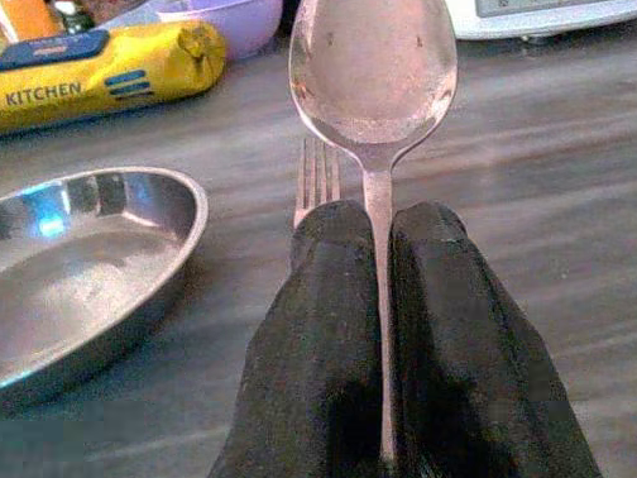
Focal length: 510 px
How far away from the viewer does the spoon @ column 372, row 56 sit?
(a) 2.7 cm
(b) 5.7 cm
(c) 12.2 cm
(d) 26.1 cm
c
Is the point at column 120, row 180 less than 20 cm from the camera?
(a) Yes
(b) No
b
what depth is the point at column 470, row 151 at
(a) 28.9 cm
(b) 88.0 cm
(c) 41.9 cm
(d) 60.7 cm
a
